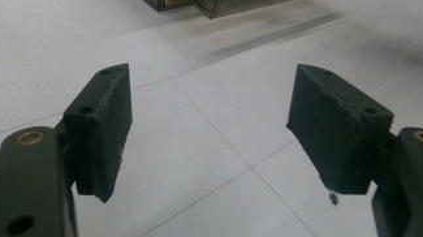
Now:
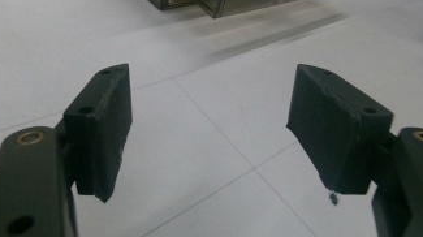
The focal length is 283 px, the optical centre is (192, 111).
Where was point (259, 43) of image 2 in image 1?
[256, 43]
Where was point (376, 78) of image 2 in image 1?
[373, 77]
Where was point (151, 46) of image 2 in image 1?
[148, 47]
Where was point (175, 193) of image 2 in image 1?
[173, 193]
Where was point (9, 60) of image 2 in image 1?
[7, 62]
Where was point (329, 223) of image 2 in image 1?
[327, 220]
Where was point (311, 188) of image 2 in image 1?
[309, 186]
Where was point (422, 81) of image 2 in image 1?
[418, 79]
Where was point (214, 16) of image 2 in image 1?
[210, 16]
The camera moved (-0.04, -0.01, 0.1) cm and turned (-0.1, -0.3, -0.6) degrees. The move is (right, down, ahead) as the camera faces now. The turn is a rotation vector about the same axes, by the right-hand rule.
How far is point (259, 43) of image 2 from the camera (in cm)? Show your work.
Match in image 1: (256, 43)
Lens distortion: small
With the camera's turn undone = (256, 43) rotated by (0.1, 0.3, 0.6) degrees = (258, 43)
Shift in x = 258 − 259 = -1 px, too small to triangulate
Estimated depth ≈ 27.3 cm
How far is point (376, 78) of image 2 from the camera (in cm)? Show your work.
Match in image 1: (373, 77)
Lens distortion: small
With the camera's turn undone = (373, 77) rotated by (0.1, 0.3, 0.6) degrees = (375, 78)
Shift in x = 375 − 376 = -1 px, too small to triangulate
Estimated depth ≈ 26.6 cm
